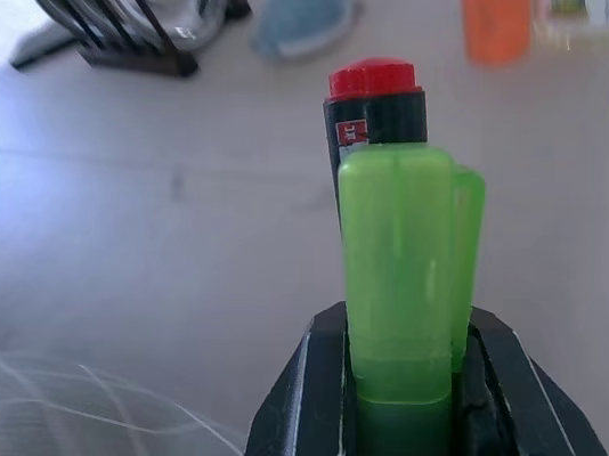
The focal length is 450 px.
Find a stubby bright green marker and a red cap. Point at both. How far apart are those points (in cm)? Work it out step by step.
Stubby bright green marker: at (403, 262), depth ≈ 6.0 cm
Red cap: at (374, 76), depth ≈ 7.5 cm
Offset in the image plane ≈ 3.2 cm
Depth offset = 7.5 − 6.0 = 1.5 cm
Straight-line distance = √(offset in the image plane² + depth offset²) = √(3.2² + 1.5²) = 3.5 cm
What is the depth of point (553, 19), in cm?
32.1
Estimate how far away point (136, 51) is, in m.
0.51
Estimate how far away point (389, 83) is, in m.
0.07
